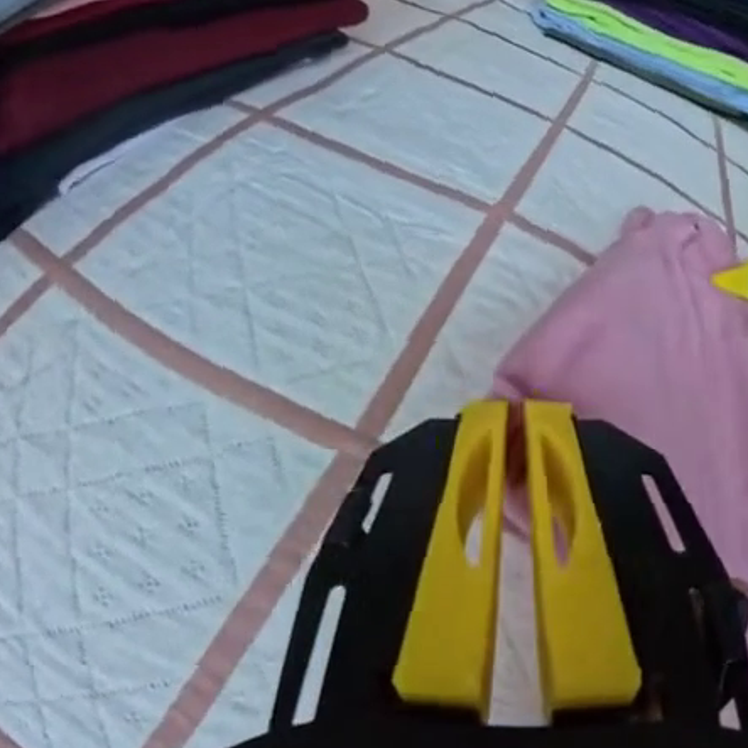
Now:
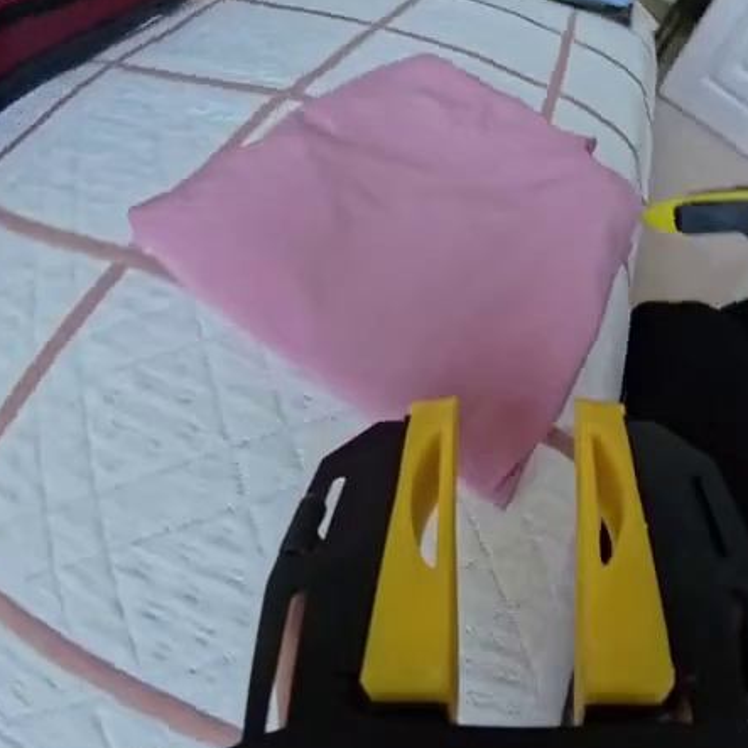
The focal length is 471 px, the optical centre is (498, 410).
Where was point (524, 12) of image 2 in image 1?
[675, 117]
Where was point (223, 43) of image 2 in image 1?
[396, 115]
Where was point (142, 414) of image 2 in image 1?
hidden
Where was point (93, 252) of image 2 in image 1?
[302, 423]
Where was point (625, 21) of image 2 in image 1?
out of view
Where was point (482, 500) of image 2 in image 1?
hidden
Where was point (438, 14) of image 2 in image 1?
[606, 113]
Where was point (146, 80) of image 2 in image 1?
[311, 149]
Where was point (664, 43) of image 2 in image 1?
hidden
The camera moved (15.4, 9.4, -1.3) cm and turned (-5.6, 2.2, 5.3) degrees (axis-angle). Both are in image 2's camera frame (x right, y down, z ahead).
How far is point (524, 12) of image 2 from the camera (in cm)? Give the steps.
In image 1: (675, 117)
Lens distortion: too large to triangulate
Depth by eye ≈ 55.2 cm
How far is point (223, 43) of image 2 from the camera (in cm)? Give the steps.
In image 1: (396, 115)
Lens distortion: too large to triangulate
Depth by eye ≈ 34.2 cm
